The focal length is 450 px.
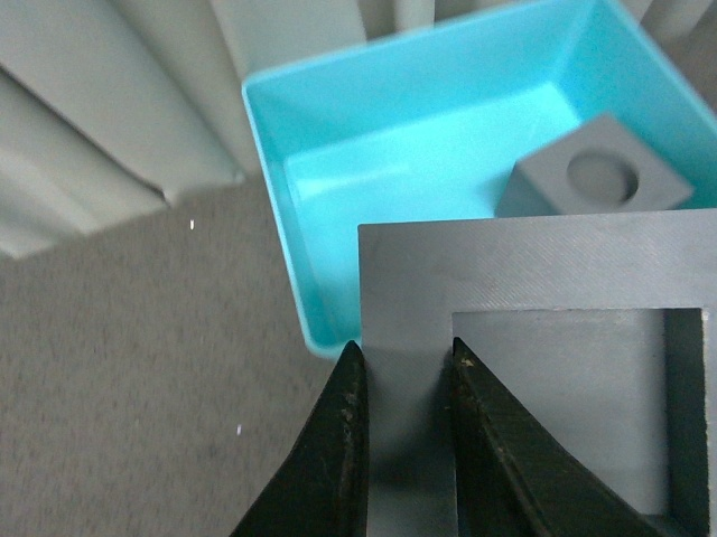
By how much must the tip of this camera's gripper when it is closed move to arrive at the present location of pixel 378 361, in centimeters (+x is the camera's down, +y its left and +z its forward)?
(0.0, 0.6, -0.7)

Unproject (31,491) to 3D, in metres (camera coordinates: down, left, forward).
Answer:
(0.167, 0.251, 0.341)

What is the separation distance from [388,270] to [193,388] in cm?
31.9

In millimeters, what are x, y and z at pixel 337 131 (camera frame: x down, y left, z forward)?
(-138, 19, 428)

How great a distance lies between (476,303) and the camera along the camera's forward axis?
0.095 meters

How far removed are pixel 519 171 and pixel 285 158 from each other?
0.222m

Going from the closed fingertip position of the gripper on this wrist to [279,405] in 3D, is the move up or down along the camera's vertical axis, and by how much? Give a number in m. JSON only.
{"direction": "down", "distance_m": 0.086}

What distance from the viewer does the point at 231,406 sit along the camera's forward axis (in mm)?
359

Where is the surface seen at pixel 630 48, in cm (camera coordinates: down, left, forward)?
(-18.9, -22.8, 36.9)

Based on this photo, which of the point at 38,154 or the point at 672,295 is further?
the point at 38,154

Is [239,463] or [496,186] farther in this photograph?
[496,186]

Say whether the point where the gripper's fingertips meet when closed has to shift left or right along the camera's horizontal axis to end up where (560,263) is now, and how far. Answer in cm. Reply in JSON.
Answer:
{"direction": "right", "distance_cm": 3.3}

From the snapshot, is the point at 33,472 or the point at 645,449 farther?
the point at 33,472

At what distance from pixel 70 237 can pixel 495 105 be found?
445 mm

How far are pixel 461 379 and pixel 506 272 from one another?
0.084 ft

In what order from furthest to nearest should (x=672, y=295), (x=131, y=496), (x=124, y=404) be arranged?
1. (x=124, y=404)
2. (x=131, y=496)
3. (x=672, y=295)

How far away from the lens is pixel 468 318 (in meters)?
0.102

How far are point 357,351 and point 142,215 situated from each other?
16.19 inches

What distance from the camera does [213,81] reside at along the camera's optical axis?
34.8cm

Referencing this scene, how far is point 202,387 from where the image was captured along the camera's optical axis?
1.202 ft

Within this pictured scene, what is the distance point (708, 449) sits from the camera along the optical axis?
3.62 inches

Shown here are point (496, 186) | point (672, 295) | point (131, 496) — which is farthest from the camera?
point (496, 186)

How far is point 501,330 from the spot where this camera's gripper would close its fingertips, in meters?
0.023

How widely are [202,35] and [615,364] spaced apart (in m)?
0.334

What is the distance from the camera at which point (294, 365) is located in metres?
0.369

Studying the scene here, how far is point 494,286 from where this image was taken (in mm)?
96

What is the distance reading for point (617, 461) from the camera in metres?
0.100
